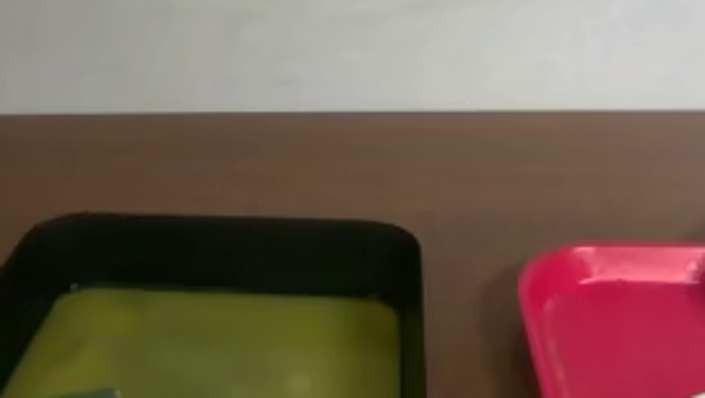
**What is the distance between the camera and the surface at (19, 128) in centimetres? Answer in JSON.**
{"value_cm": 59.8}

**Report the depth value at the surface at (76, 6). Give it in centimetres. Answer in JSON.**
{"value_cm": 58.1}

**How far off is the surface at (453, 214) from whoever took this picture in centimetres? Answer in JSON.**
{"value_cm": 49.4}

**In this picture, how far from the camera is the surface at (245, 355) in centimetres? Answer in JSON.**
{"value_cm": 37.5}

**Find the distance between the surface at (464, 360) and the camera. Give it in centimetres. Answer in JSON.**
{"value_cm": 37.7}

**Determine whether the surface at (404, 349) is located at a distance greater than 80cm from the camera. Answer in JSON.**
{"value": false}

